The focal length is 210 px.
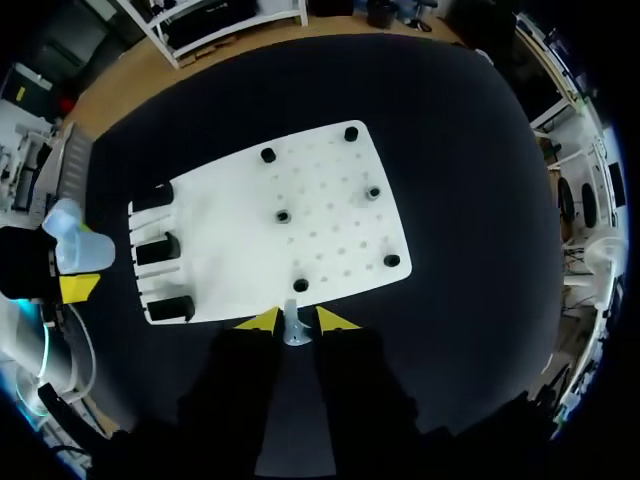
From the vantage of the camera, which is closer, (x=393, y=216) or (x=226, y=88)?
(x=393, y=216)

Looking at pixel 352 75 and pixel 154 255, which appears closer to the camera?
pixel 154 255

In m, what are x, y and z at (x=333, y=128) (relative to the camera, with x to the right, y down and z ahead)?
(0.027, -0.104, 0.190)

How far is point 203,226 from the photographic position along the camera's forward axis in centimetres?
19.1

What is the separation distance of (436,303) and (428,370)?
0.08 meters

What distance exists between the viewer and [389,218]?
180 mm

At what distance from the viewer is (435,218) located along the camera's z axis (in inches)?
7.12

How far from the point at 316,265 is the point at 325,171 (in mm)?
85

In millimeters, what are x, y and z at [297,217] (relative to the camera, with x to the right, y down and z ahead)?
(-8, -14, 186)

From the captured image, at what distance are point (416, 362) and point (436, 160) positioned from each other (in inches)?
8.49

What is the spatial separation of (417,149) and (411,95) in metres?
0.08

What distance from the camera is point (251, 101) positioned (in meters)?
0.21

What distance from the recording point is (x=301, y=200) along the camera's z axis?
0.612 feet

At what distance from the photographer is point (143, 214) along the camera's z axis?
19.9 cm

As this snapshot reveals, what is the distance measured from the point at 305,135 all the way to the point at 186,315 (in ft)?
0.68

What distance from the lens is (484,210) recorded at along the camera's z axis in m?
0.18

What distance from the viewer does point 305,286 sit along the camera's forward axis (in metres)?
0.18

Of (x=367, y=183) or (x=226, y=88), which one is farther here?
(x=226, y=88)

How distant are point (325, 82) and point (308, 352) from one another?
0.29m

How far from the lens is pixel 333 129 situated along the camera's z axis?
190 millimetres

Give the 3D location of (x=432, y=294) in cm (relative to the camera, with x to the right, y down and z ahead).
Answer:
(12.4, 6.0, 17.6)
